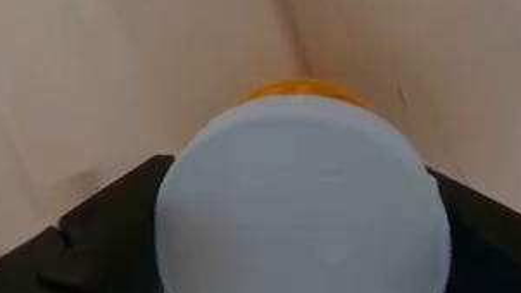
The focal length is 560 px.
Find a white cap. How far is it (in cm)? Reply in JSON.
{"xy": [302, 238], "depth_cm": 8.2}
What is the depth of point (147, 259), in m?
0.08
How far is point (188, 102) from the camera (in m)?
0.17
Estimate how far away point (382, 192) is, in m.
0.08
